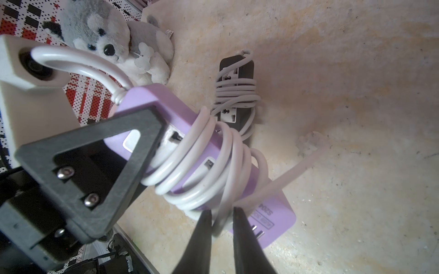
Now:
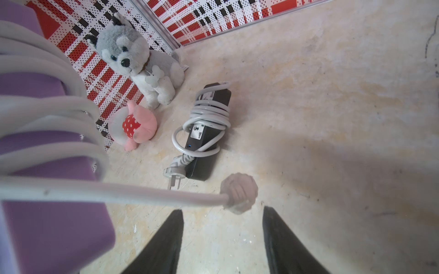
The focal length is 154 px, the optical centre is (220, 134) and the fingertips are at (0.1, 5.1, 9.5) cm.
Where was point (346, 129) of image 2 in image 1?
[390, 81]
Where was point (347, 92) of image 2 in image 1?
[388, 38]
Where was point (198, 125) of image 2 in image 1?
[229, 108]
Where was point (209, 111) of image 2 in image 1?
[238, 92]
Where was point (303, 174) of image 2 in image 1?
[351, 133]
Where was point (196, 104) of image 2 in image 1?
[219, 85]
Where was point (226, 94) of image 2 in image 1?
[250, 66]
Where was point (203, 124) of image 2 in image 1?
[235, 106]
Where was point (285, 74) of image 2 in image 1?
[307, 25]
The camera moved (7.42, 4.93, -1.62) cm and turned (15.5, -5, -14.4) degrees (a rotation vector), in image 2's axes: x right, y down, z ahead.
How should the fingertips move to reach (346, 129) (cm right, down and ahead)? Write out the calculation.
In image 1: (390, 81)
Lens distortion: small
Without the rotation = (390, 81) rotated by (-15.5, 5, 14.4) degrees = (423, 170)
Shift in x = 423 - 346 = 77 px
Pixels from centre = 423 - 220 = 203 px
Depth = (focal length * move right - pixels from centre * move ahead) / shift = (154 * 7.42 - 203 * (-1.62)) / 77 = (1142.68 - (-328.86)) / 77 = 1471.54 / 77 = 19.1 cm
Right of the camera = (x - centre x) * depth / focal length = (346 - 220) * 19.1 / 154 = 15.6 cm
Down from the camera = (y - centre y) * depth / focal length = (129 - 134) * 19.1 / 154 = -0.6 cm
Offset = (right, down, depth) - fingertips = (15.6, -0.6, 19.1) - (0.1, 5.1, 9.5) = (15.5, -5.7, 9.6) cm
Would the fingertips close on that exact spot? no
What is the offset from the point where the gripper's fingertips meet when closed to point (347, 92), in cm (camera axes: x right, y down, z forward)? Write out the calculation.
In image 1: (388, 38)
Lens distortion: small
Without the rotation = (388, 38) rotated by (-15.5, 5, 14.4) degrees = (417, 126)
Shift in x = 417 - 347 = 70 px
Pixels from centre = 417 - 220 = 197 px
Depth = (focal length * move right - pixels from centre * move ahead) / shift = (154 * 7.42 - 197 * (-1.62)) / 70 = (1142.68 - (-319.14)) / 70 = 1461.82 / 70 = 20.9 cm
Right of the camera ~ 17.2 cm
Down from the camera ~ -5.3 cm
Offset = (right, down, depth) - fingertips = (17.2, -5.3, 20.9) - (0.1, 5.1, 9.5) = (17.1, -10.4, 11.4) cm
Would the fingertips close on that exact spot? no
